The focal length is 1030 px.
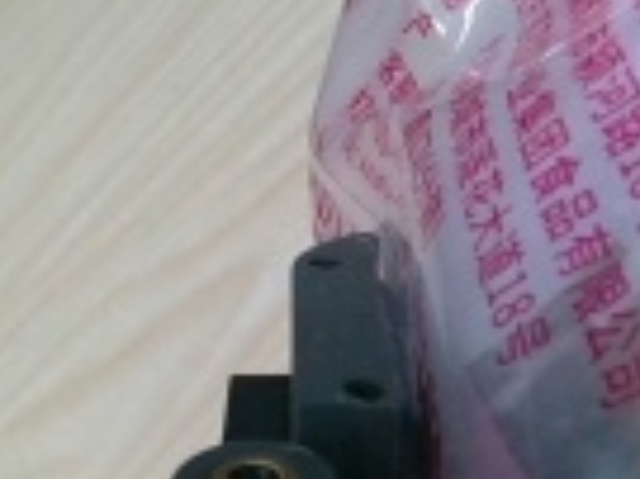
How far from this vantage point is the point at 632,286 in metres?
0.069

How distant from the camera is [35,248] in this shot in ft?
0.858

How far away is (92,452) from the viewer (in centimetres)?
21.2

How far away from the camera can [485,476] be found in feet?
0.246

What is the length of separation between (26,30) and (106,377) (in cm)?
15.1

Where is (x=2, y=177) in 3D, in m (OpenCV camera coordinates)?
(-0.088, -0.017, 0.288)

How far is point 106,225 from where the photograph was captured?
255 millimetres

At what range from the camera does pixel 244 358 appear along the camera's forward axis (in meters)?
0.208

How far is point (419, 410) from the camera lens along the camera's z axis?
85 mm

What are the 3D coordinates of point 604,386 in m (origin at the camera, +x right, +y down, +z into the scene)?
(0.019, 0.010, 0.069)

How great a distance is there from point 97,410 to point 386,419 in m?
0.149

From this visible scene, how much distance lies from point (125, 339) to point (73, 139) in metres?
0.078

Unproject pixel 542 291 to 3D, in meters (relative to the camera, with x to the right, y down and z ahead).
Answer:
(0.016, 0.004, 0.074)

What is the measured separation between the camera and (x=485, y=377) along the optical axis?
77mm

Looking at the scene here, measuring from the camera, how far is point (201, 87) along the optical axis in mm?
270
